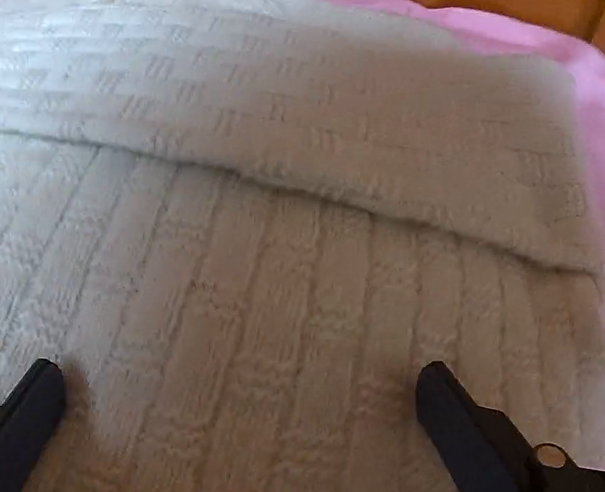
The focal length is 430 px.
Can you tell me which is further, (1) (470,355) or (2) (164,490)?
(1) (470,355)

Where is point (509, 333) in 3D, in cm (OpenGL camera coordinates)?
(7.4, -3.0, -13.7)

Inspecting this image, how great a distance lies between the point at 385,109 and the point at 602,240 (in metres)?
0.119

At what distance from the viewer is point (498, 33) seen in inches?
13.12

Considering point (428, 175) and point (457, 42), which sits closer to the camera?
point (428, 175)

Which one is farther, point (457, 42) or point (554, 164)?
point (457, 42)

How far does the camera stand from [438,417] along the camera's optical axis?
0.101 metres

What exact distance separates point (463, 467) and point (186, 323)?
0.273 feet

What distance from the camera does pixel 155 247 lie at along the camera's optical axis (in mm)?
128

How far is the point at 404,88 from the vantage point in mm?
190

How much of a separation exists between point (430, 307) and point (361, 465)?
56 mm

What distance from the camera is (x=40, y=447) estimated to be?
0.270 ft

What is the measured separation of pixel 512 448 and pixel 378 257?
0.079 metres

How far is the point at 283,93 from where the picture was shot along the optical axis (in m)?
0.172

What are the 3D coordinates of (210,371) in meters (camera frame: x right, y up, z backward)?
(-0.024, -0.034, -0.111)

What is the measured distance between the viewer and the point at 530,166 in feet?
0.596

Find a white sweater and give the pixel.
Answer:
(131, 214)

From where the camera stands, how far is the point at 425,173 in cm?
16.2
